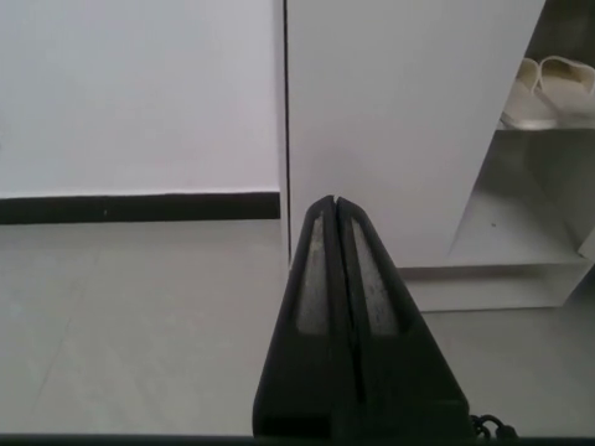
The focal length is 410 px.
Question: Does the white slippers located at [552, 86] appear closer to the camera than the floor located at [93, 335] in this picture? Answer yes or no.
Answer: Yes

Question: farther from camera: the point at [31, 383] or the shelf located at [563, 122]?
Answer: The point at [31, 383]

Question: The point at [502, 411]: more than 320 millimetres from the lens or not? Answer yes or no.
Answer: Yes

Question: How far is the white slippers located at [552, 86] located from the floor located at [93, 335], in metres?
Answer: Approximately 0.928 metres

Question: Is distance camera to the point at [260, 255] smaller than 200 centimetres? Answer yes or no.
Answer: Yes

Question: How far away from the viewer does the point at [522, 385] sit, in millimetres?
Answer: Approximately 725 millimetres

